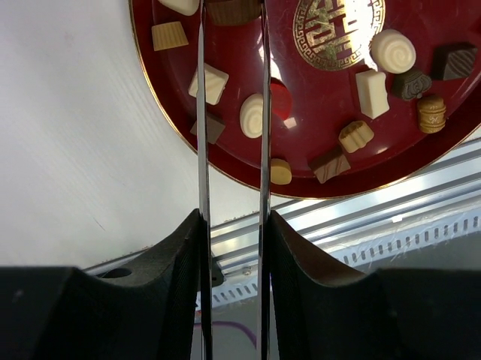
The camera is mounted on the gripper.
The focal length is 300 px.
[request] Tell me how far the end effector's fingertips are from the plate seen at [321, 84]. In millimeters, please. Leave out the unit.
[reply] 158
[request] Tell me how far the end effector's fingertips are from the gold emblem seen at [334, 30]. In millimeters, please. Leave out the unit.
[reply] 174
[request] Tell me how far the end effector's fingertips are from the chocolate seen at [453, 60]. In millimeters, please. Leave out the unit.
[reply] 218
